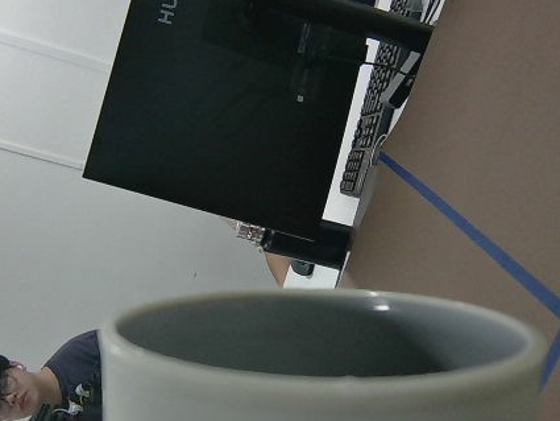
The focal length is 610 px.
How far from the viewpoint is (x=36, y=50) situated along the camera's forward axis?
245.4 centimetres

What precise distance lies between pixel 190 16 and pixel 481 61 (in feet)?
1.286

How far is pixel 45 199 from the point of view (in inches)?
103.07

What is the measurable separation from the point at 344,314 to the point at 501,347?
38 millimetres

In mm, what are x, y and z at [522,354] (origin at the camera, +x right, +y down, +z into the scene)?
(43, 25, 108)

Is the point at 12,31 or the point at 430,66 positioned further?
the point at 12,31

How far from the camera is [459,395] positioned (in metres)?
0.089

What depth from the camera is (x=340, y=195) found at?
126.1cm

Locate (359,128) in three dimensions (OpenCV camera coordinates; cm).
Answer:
(15.2, -15.8, 119.6)

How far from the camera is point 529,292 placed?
407 mm

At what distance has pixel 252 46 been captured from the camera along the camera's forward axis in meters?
0.813

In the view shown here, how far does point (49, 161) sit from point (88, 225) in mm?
320

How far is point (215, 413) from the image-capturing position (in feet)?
0.278

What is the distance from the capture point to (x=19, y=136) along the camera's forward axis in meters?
2.535

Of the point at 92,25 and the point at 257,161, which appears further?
the point at 92,25

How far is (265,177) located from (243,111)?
0.092 meters

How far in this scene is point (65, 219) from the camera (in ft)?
8.699

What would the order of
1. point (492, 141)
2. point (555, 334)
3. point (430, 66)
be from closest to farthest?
point (555, 334)
point (492, 141)
point (430, 66)

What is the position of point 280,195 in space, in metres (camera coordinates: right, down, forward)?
(0.000, -0.020, 0.831)

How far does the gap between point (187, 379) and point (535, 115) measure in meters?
0.432

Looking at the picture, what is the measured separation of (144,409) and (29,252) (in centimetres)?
281.1

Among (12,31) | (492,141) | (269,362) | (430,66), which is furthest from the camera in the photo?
(12,31)

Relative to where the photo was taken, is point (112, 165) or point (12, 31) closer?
point (112, 165)
